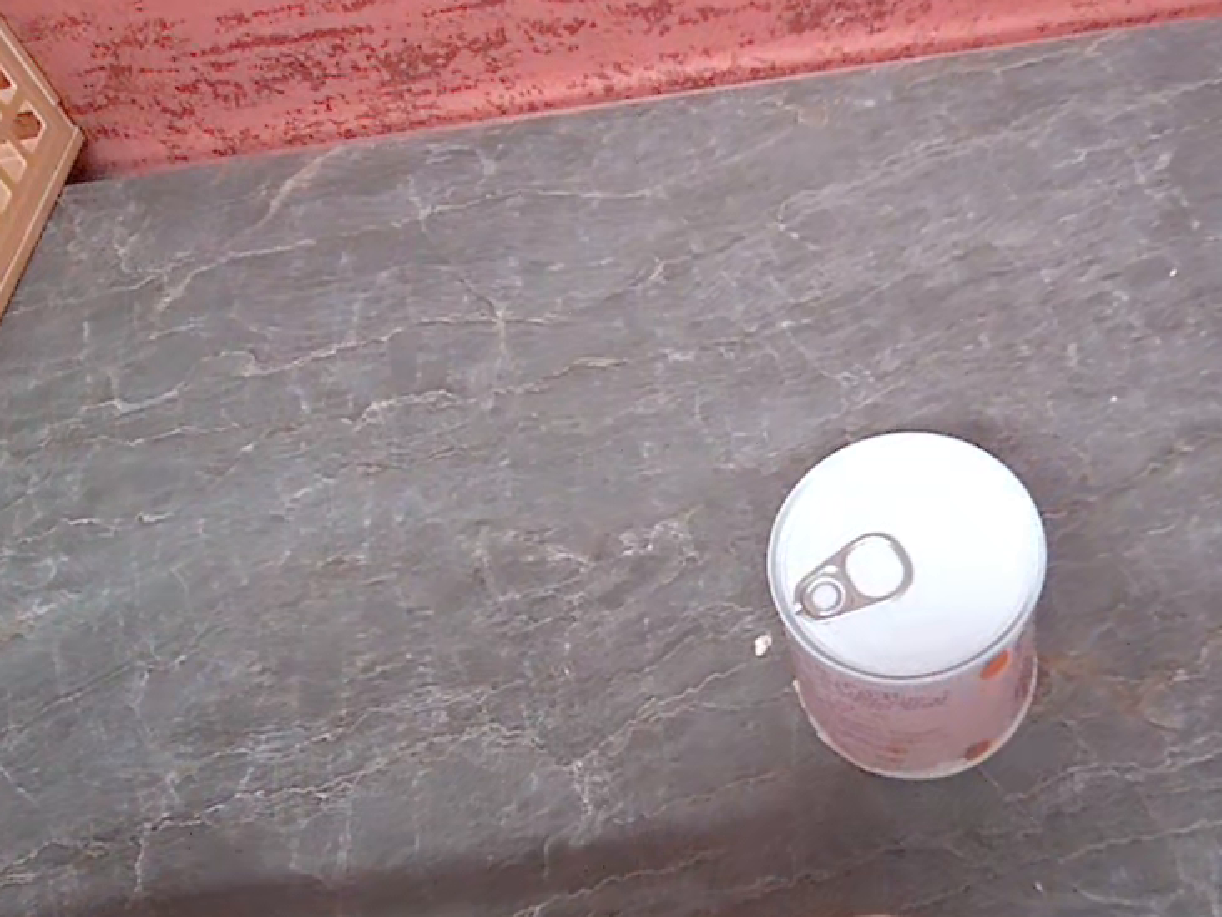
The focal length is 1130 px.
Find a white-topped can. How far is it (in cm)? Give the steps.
Position in the image: (907, 538)
Opposite edges: (775, 606), (1035, 606)
Apparent span = 1035 - 775 = 260 px
Real span ~ 6.9 cm
Distance = focal length * real span / apparent span = 1130 * 6.9 / 260 = 30.0 cm
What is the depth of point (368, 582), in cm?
41.0
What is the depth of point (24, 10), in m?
0.54
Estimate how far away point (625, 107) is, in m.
0.53
